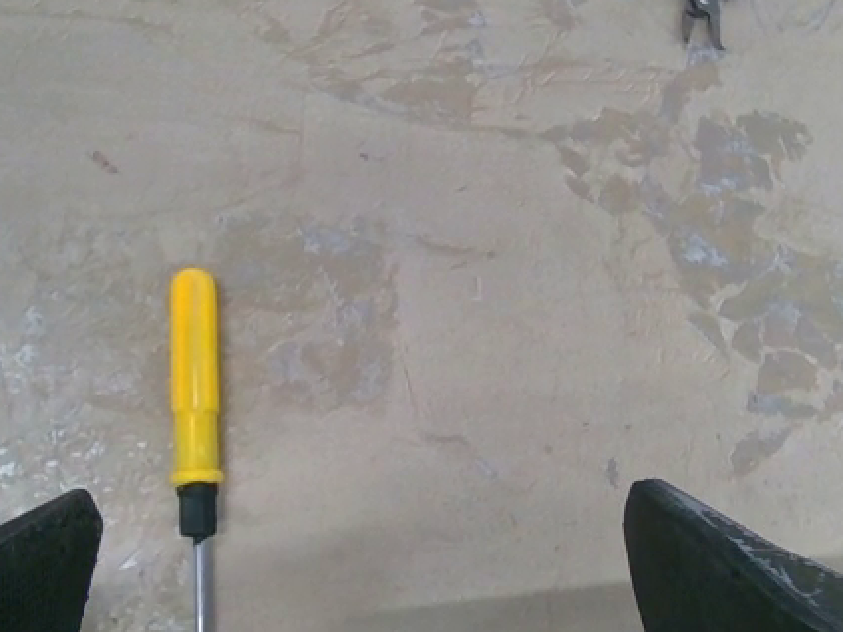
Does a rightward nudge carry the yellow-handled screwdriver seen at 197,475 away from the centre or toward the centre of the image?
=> toward the centre
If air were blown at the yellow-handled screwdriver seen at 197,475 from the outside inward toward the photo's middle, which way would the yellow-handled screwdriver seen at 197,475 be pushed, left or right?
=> right
